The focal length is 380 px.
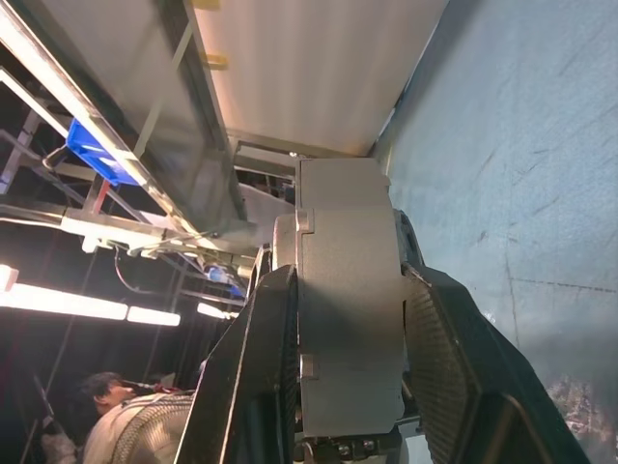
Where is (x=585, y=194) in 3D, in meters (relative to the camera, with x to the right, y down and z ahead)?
(0.148, -0.021, 0.198)

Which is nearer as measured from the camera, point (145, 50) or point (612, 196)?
point (612, 196)

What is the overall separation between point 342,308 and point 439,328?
0.086 ft

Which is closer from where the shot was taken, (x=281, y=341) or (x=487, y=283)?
(x=281, y=341)

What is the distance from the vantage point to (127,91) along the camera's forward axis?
1.726ft

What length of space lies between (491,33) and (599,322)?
317 millimetres

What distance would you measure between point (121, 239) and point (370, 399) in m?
1.002

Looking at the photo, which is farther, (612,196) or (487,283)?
(487,283)

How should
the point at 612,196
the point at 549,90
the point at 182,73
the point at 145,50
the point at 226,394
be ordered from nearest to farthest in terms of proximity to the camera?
the point at 226,394
the point at 612,196
the point at 549,90
the point at 145,50
the point at 182,73

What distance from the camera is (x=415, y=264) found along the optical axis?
3.63 inches

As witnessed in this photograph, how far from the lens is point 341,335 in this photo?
9.1cm

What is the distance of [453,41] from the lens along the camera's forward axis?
1.668 ft

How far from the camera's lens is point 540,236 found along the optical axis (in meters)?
0.228

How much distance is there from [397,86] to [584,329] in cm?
71.0

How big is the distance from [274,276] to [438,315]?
36 mm

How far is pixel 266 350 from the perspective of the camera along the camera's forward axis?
0.218 feet

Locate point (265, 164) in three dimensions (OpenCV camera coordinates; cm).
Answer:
(-12.1, -21.5, 119.2)

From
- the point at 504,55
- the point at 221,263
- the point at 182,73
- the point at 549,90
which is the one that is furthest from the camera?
the point at 221,263

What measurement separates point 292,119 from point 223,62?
0.221 metres

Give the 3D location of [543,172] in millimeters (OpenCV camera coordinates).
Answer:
(151, -39, 239)

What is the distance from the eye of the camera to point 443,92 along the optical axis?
1.646ft

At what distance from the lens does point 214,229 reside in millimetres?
1072

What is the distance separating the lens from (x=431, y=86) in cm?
58.3
